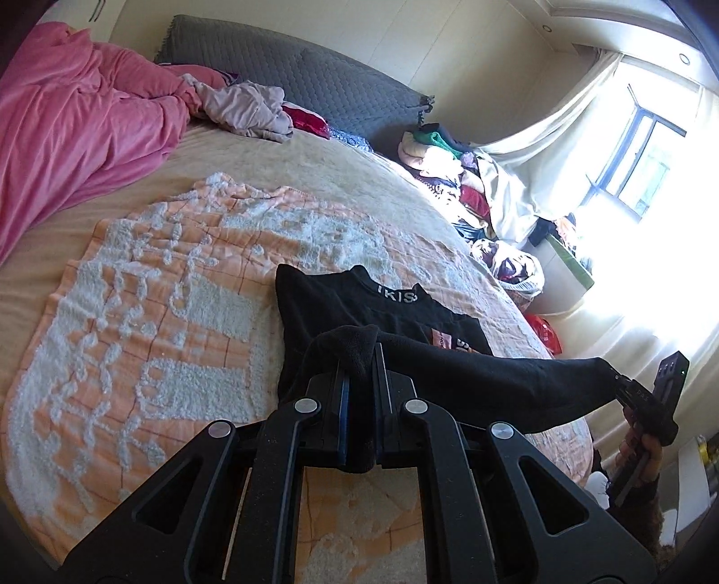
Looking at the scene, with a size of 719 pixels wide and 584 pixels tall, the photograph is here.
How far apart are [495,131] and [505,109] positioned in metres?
0.30

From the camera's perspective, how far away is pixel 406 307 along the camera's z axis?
463 mm

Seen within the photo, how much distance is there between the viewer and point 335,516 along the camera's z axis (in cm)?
17.7

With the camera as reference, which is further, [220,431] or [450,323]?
[450,323]

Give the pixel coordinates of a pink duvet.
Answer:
(77, 130)

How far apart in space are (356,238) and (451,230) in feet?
2.01

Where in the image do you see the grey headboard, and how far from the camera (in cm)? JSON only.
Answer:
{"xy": [315, 86], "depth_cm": 157.8}

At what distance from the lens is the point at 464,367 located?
139 mm

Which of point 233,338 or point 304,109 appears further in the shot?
point 304,109

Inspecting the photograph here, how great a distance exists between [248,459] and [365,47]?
2480 millimetres

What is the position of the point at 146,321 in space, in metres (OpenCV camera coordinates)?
(-0.226, 0.038, 0.230)

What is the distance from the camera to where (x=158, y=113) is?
1.436 ft

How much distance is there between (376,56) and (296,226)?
210.1cm

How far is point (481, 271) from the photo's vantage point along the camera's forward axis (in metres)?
0.85

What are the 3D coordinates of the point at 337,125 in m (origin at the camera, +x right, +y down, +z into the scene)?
(-0.157, -1.176, 1.778)

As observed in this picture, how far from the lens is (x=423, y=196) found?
1.35 metres

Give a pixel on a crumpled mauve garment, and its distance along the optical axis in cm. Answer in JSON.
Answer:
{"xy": [245, 108], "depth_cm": 84.3}

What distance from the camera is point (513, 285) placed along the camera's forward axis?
1567 millimetres

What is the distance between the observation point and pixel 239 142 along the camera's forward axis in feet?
2.70

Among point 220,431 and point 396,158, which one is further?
point 396,158
